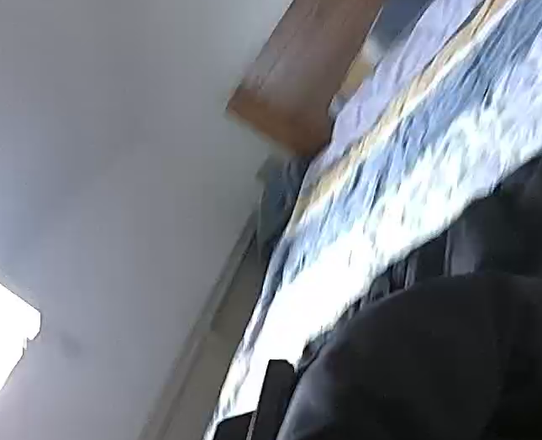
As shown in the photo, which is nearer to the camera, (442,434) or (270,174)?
(442,434)

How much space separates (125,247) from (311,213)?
2.815ft

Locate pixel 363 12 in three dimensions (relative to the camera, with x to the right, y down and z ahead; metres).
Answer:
(0.339, -0.802, 1.847)

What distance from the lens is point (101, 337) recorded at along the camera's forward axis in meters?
1.808

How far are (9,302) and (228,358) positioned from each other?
90.0 centimetres

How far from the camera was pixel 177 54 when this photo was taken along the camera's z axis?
2249 millimetres

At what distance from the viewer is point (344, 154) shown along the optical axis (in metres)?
1.791

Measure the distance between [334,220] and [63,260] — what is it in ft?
3.724

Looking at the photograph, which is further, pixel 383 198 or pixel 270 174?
pixel 270 174

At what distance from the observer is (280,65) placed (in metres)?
2.100

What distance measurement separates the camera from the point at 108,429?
160.6cm

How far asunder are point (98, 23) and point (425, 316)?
2.311m

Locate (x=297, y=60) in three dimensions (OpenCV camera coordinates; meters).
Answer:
(0.102, -0.661, 2.059)

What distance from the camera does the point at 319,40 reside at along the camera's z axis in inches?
77.90

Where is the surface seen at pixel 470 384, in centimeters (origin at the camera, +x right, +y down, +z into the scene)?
(3.6, 3.0, 8.5)

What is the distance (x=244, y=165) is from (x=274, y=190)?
0.268m

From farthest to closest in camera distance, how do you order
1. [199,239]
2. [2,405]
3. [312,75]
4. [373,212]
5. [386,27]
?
[199,239] > [312,75] > [386,27] > [2,405] > [373,212]

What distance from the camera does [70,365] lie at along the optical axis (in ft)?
5.496

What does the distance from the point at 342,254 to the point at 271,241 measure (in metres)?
1.189

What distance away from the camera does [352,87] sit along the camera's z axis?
1952 mm

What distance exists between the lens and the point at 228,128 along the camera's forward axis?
238.2cm

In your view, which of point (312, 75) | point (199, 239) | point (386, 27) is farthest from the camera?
point (199, 239)

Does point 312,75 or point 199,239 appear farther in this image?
point 199,239
